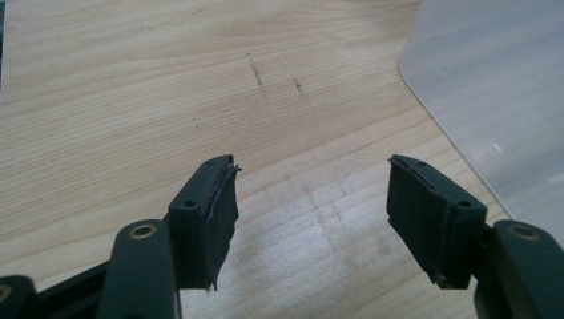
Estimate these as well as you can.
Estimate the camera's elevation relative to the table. ~5.3 inches
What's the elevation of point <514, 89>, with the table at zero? ~0.0 inches
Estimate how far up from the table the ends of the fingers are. ~1.4 inches
